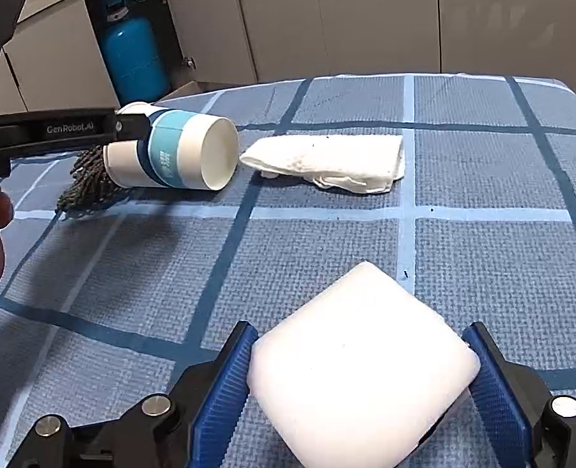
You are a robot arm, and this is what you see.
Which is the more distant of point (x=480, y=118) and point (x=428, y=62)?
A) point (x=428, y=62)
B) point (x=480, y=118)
A) point (x=428, y=62)
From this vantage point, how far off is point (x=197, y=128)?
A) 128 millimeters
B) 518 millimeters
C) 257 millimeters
C) 257 millimeters
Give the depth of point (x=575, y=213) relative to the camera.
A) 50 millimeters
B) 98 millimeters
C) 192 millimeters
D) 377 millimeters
C) 192 millimeters
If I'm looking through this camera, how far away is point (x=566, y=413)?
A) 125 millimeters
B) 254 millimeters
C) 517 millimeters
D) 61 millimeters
D) 61 millimeters
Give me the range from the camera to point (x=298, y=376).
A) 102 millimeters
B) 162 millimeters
A) 102 millimeters
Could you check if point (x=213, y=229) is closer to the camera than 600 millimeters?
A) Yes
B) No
A) Yes
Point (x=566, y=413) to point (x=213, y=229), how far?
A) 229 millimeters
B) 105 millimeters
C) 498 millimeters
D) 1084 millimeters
A) 229 millimeters
